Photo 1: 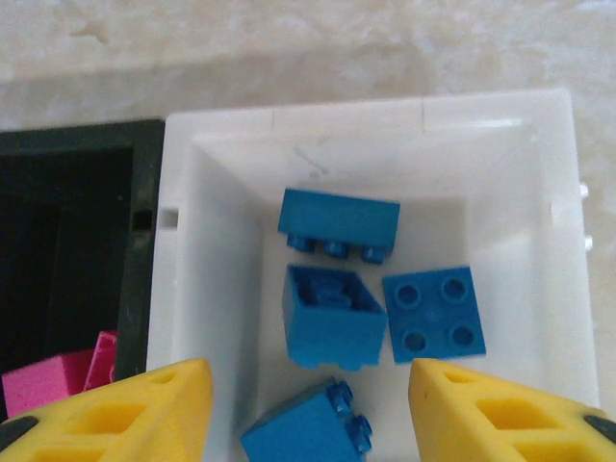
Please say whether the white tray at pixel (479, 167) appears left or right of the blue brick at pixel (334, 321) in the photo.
Right
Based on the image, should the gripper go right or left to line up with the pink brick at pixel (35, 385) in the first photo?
Left
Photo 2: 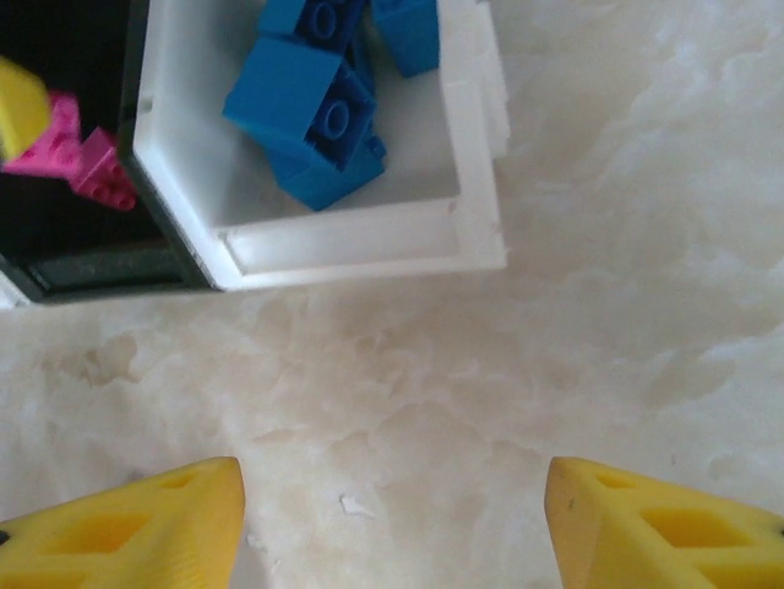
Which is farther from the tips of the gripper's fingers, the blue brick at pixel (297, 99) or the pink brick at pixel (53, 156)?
The pink brick
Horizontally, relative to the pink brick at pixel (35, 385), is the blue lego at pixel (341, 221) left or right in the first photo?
Right
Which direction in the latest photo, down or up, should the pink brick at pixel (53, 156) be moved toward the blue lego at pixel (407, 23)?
Up
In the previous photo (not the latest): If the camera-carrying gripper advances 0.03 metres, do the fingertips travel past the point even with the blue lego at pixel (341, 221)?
No
